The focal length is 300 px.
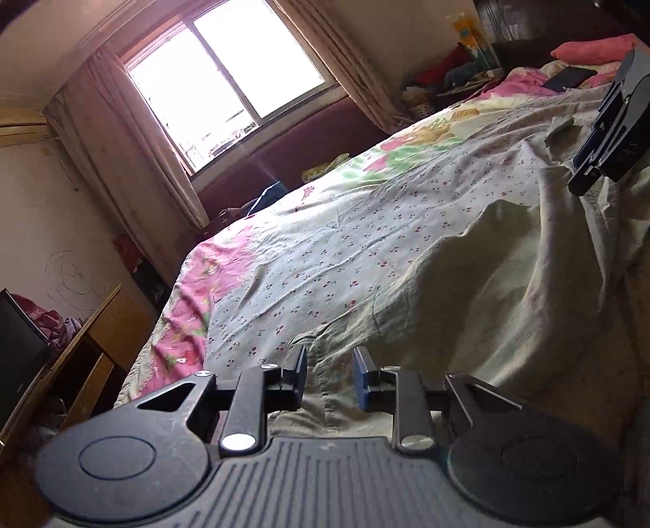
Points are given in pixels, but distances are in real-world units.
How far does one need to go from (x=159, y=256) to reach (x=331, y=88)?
181.8 centimetres

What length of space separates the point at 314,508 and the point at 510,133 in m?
0.737

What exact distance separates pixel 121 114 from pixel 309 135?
1494 millimetres

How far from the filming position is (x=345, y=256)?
1.518ft

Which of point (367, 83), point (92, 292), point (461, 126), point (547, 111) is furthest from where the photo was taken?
point (367, 83)

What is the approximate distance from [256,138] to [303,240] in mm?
1801

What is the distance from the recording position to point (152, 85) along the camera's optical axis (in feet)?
5.900

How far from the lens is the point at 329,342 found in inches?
10.39

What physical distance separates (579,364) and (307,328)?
0.925 ft

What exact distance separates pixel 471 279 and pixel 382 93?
2.128 meters

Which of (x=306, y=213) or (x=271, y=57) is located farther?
(x=271, y=57)

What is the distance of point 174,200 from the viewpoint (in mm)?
1918

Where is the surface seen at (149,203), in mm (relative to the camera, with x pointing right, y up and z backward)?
(-1306, 581, -1890)

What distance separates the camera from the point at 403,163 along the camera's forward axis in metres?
0.700

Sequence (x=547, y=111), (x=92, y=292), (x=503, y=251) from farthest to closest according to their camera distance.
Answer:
(x=92, y=292), (x=547, y=111), (x=503, y=251)

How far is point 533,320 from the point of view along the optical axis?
0.164 metres

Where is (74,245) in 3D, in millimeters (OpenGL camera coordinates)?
(-1714, 248, -1508)

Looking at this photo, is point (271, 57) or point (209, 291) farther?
point (271, 57)

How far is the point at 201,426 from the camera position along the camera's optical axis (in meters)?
0.073

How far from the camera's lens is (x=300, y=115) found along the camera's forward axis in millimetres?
2017

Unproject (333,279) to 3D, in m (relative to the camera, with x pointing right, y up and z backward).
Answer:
(0.008, 0.004, -0.415)

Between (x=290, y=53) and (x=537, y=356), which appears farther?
(x=290, y=53)

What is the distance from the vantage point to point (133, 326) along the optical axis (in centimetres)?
113.1
